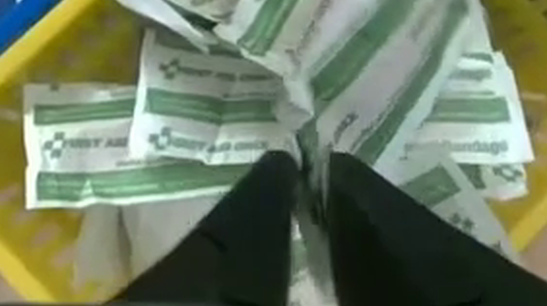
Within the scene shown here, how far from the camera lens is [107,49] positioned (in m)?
0.159

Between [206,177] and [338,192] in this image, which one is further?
[206,177]

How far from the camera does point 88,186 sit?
0.144 meters

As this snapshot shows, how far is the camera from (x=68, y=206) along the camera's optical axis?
0.143 meters

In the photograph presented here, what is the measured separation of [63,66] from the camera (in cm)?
15.2

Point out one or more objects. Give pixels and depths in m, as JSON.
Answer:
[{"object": "yellow bin", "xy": [0, 204], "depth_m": 0.148}]

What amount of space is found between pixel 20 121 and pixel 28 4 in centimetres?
3.1

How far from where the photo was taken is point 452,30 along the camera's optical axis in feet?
0.463

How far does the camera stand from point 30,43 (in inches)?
5.49

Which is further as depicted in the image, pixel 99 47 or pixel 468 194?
pixel 99 47

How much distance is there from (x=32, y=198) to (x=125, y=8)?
4.9 centimetres

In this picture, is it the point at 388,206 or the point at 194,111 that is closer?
the point at 388,206

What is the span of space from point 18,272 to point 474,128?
0.346ft

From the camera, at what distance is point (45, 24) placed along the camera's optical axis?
13.9 centimetres

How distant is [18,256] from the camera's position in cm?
14.2

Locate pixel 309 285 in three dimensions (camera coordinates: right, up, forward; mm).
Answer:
(9, -32, 158)

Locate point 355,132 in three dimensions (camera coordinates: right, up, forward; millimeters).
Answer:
(17, 5, 133)

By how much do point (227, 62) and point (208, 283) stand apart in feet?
0.287
